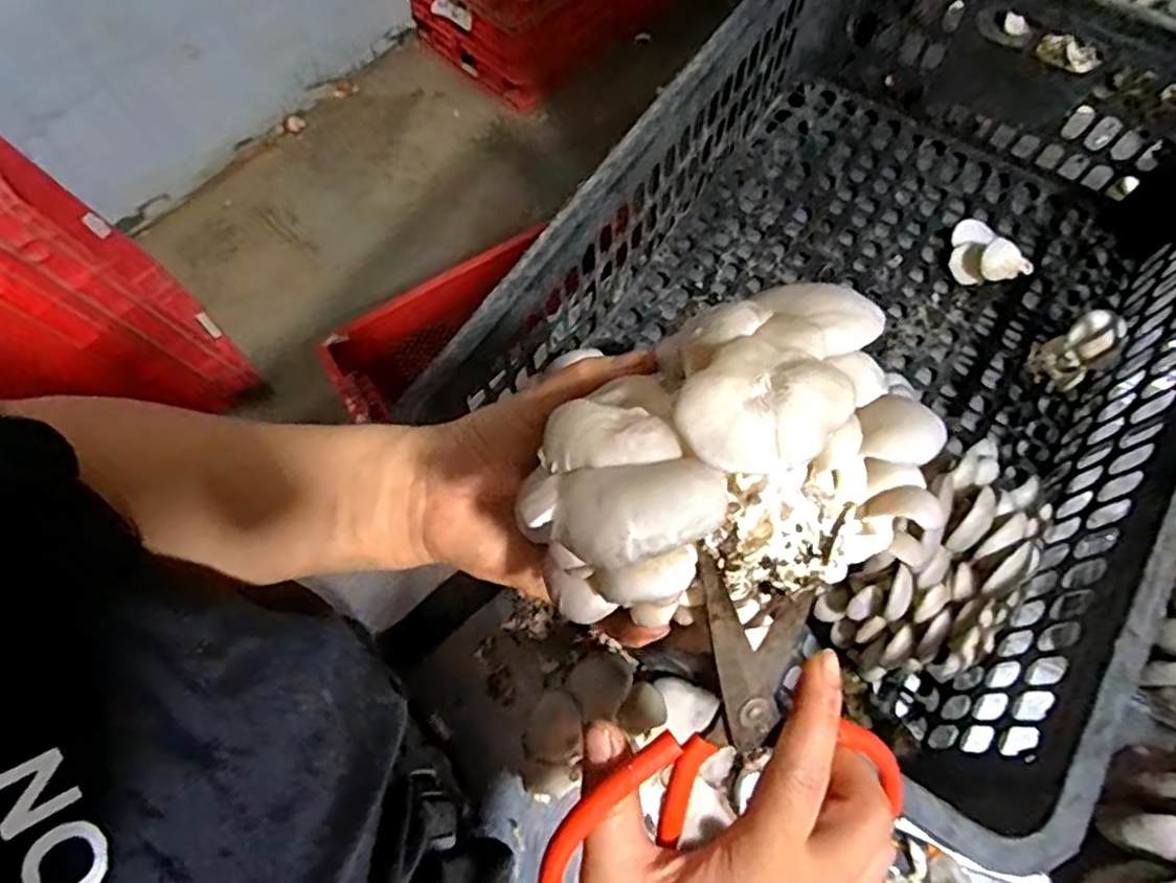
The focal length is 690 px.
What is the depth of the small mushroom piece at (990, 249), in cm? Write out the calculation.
Opposite edges: (947, 263), (1032, 263)
Real size ≈ 7.5 cm
Apparent size = 1032 − 947 = 85 px
Distance = focal length × real size ÷ apparent size = 690 × 7.5 ÷ 85 = 60.9 cm
